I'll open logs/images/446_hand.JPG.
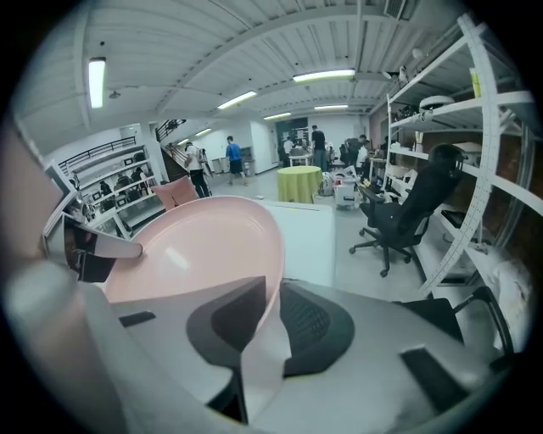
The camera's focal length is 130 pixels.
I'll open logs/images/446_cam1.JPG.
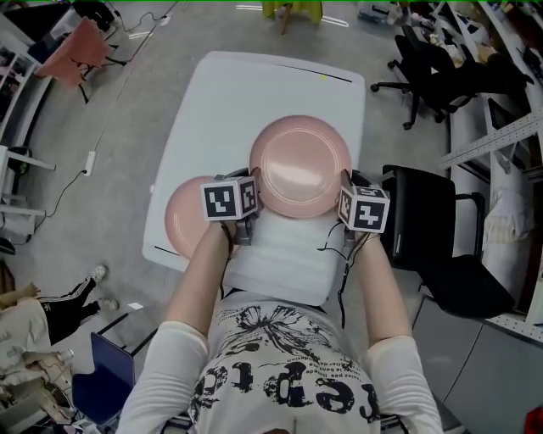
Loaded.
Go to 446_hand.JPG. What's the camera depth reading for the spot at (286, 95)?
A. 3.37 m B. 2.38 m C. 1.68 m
A. 3.37 m
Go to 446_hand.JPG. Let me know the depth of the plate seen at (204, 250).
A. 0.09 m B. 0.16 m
B. 0.16 m
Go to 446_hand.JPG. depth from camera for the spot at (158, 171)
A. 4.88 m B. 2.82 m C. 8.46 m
B. 2.82 m
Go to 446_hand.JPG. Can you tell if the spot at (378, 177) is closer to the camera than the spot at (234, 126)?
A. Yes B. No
A. Yes
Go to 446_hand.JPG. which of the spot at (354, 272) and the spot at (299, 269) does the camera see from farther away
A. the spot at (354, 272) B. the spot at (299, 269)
A. the spot at (354, 272)
